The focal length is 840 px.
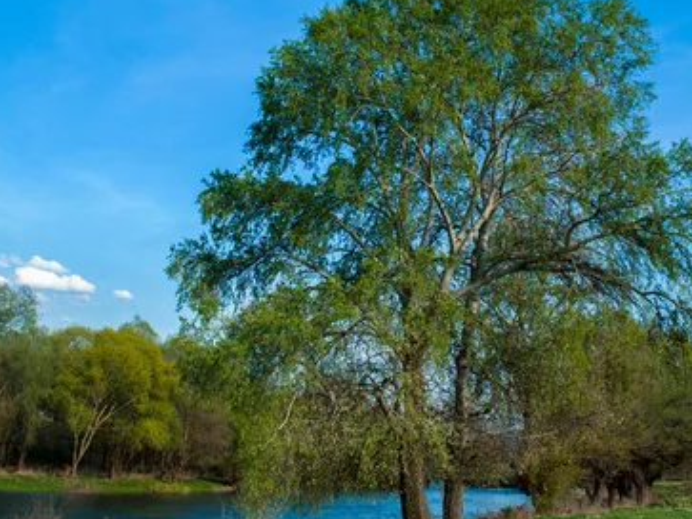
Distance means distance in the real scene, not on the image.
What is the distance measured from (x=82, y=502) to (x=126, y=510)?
557 cm

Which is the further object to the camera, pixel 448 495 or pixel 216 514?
pixel 216 514

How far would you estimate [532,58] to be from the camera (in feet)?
58.7

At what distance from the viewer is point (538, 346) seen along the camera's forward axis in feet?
56.8

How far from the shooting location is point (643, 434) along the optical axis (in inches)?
1499

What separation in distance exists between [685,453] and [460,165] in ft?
104

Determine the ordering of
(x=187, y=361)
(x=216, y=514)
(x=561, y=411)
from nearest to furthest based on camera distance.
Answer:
(x=187, y=361)
(x=561, y=411)
(x=216, y=514)

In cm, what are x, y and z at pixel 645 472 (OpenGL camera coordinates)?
(1510, -1069, -4292)

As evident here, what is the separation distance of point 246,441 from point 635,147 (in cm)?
995

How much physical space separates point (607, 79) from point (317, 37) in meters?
6.54

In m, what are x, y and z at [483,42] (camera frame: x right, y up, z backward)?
(2.92, 4.61, -17.65)

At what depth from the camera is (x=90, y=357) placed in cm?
6732

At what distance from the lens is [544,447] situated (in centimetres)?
1932

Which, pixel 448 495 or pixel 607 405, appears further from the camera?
pixel 607 405

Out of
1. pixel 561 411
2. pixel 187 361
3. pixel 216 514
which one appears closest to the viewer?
pixel 187 361

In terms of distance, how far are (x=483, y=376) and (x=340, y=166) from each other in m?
5.51

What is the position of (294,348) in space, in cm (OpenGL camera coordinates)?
(-90, -155, -1484)

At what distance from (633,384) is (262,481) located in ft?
37.7

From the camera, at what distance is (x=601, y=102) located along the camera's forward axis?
57.5 feet

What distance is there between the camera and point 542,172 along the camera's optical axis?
17840 millimetres

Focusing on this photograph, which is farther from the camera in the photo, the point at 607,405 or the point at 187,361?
the point at 607,405

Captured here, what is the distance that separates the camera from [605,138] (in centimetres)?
1753

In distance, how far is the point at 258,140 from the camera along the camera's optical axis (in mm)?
18739
